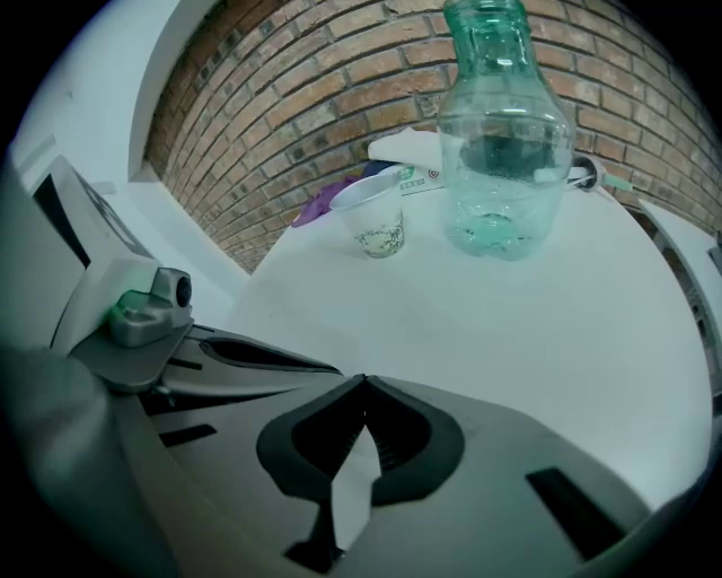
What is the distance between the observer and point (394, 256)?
0.21 m

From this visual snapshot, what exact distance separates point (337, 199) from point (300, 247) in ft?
0.59

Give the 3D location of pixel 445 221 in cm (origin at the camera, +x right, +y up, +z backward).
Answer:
(11.1, 10.2, -21.8)

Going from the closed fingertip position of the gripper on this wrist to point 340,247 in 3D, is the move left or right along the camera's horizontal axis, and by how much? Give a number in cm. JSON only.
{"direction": "left", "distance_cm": 3.6}

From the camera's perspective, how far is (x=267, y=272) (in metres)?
0.32

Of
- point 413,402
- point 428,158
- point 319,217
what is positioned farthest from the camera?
point 319,217

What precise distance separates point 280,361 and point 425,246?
199 mm

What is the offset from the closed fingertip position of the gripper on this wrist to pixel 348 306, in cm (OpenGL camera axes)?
(-1.5, 3.8, -9.1)

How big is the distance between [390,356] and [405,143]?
0.33 metres

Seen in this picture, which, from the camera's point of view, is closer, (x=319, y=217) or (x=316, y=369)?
(x=316, y=369)

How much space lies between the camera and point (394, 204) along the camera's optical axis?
16.0 cm

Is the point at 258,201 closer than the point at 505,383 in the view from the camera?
No

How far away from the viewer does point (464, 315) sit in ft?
0.47

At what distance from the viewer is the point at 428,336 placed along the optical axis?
0.14 m

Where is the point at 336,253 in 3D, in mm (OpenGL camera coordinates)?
(-48, 65, -266)

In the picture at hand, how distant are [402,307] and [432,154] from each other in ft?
0.87

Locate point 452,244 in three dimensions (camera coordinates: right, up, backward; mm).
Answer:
(107, 61, -193)

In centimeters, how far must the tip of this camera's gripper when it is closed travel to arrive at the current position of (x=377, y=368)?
4.5

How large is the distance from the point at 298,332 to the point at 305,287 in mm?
74

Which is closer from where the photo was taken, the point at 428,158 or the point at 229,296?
the point at 428,158

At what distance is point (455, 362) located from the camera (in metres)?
0.12

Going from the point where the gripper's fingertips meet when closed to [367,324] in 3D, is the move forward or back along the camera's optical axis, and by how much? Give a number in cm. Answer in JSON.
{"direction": "forward", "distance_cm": 6.8}

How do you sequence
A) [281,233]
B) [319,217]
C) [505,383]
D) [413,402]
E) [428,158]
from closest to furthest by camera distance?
[413,402], [505,383], [428,158], [319,217], [281,233]

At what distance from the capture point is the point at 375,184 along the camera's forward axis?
18.0 cm

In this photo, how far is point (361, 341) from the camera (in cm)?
16.6

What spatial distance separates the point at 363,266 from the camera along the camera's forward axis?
8.86 inches

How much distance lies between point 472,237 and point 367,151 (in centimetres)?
34.2
